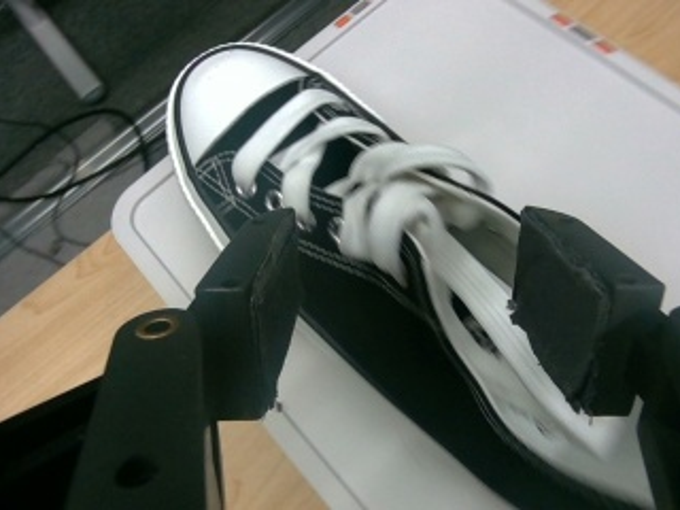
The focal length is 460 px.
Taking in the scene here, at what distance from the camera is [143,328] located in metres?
0.076

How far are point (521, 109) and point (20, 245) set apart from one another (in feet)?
4.257

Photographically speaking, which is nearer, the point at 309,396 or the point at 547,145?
the point at 309,396

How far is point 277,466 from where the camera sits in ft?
1.132

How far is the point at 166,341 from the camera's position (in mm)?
73

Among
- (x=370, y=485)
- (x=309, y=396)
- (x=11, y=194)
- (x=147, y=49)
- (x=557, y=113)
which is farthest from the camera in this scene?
(x=147, y=49)

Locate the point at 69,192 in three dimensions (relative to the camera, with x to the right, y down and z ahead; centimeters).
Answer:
(-71.8, -16.7, 127.9)

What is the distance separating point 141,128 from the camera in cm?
131.4

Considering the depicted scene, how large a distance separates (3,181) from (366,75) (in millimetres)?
1272

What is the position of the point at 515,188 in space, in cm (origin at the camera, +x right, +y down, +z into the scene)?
(15.4, -5.9, 39.3)

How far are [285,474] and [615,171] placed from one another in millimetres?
370

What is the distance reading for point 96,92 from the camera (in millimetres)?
1345

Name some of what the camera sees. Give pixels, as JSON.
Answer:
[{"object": "white toe cap", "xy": [219, 88]}]

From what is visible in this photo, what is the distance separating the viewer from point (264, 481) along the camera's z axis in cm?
34.3

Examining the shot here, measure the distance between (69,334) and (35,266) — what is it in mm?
973

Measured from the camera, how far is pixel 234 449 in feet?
1.159

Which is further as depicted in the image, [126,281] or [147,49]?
[147,49]

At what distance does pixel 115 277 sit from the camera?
0.425 metres
